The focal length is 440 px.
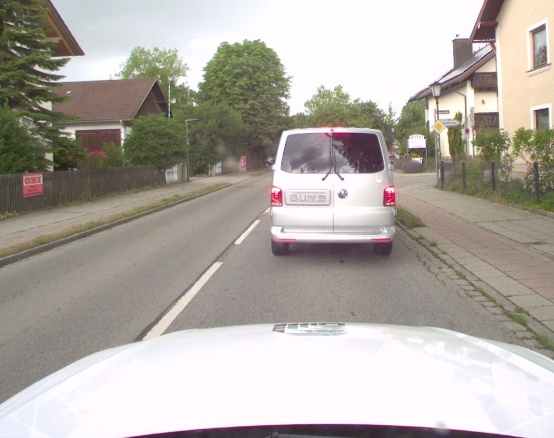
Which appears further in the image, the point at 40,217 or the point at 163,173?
the point at 163,173

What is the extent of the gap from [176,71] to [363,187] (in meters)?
42.4

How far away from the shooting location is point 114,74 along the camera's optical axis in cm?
4607

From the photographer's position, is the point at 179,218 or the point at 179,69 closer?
the point at 179,218

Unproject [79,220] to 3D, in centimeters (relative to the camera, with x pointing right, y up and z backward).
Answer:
(-482, 4, -1132)

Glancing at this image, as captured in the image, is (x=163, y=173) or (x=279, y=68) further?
(x=279, y=68)

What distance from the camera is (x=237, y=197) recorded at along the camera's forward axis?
683 inches

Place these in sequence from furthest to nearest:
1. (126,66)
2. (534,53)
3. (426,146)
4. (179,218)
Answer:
(126,66)
(426,146)
(534,53)
(179,218)

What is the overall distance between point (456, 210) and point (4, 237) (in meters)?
9.77

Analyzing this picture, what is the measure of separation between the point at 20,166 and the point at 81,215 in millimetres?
2332

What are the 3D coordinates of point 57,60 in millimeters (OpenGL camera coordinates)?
(-6877, 4969, -13802)

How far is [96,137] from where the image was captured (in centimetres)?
3701

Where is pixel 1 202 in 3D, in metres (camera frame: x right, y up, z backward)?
(-6.76, 0.47, -11.40)

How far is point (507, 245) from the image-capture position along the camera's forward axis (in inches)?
273

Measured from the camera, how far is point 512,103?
16188 millimetres

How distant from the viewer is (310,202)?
623 cm

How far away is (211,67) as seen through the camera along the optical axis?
47.3m

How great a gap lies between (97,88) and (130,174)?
84.6ft

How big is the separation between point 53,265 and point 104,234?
2651 millimetres

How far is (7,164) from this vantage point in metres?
12.2

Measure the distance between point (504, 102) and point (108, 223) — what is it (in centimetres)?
1514

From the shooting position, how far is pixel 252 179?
99.6 ft

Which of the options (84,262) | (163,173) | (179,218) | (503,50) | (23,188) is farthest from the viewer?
(163,173)
